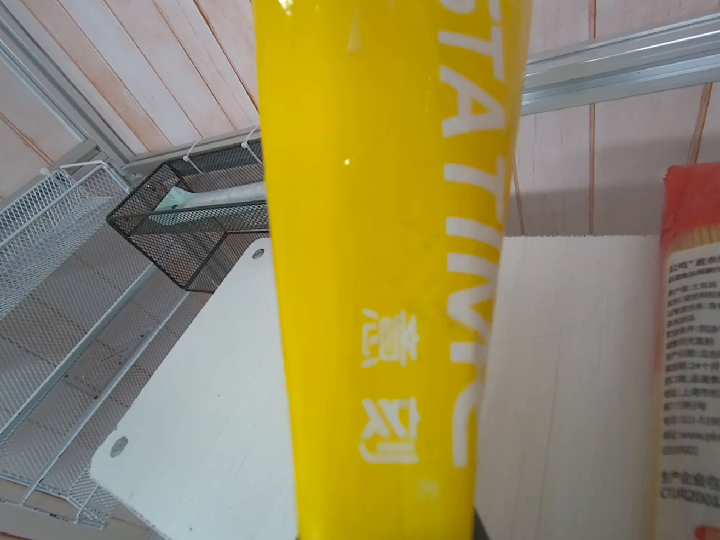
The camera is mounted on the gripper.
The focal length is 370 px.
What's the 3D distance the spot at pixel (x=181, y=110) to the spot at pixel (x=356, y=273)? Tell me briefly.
Somewhere around 534 mm.
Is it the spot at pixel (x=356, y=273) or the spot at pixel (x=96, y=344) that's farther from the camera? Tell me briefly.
The spot at pixel (x=96, y=344), I'd say.
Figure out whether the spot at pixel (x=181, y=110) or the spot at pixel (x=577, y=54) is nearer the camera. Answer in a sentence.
The spot at pixel (x=577, y=54) is closest.
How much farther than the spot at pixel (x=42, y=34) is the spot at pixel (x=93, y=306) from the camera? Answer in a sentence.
My estimate is 77 mm.
